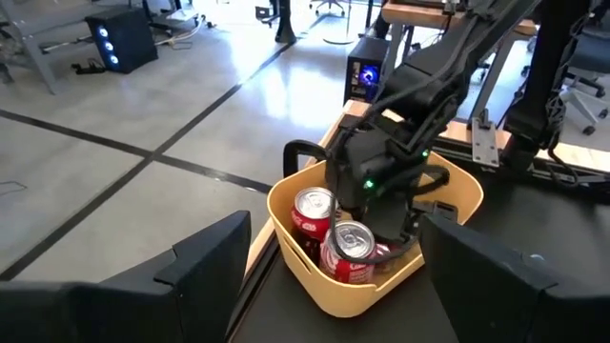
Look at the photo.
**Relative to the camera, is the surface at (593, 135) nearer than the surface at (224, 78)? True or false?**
True

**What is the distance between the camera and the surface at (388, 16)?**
About 1.68 m

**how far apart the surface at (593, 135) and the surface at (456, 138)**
About 2.12 m

